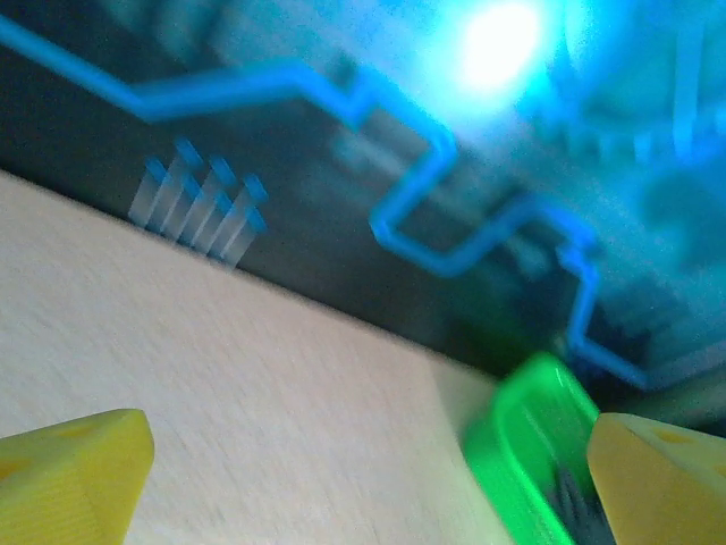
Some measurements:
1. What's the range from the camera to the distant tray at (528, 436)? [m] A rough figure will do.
0.70
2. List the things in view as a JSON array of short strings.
["pale tabletop", "green container with dark items inside", "dark panel with blue line graphics", "bright light spot", "two yellow gripper fingers"]
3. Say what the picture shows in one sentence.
The picture shows a blurry view between two yellow gripper fingers of a pale surface, a green container and a dark panel with blue graphics.
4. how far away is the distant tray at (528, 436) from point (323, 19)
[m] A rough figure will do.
0.65
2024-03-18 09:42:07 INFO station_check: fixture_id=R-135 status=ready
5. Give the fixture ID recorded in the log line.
The fixture ID is R-135.
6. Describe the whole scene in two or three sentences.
A pale, tilted surface fills the lower left, with a bright green container holding something dark at the lower right. Behind it is a dark panel with blue lines and a bright bluish-white glare. Yellow gripper fingers show at the two lower corners, and much of the picture is blurry.
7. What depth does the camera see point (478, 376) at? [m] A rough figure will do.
0.73
